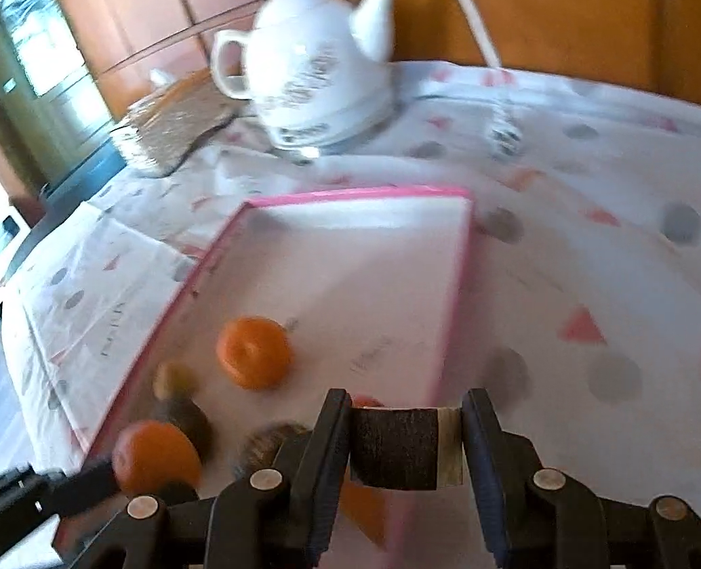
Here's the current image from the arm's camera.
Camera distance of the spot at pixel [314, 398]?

I'd estimate 21.7 cm.

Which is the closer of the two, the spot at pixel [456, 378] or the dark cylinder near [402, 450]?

I'd say the dark cylinder near [402, 450].

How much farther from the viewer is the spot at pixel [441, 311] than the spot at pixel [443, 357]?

3.2 cm, approximately.

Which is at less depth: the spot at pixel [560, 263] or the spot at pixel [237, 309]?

Going with the spot at pixel [560, 263].

